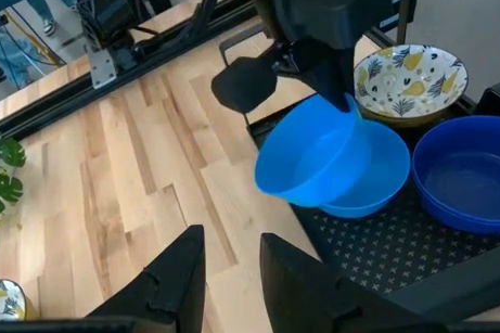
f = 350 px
To line the gripper up with the patterned bowl at pixel [410, 77] in its own frame, it must move 33 mm up.
Distance from the fingertips to the blue mini bowl at pixel [477, 170]: 382 mm.
The sideways correction needed to align the end effector with the patterned bowl at pixel [410, 77] is 253 mm to the right.
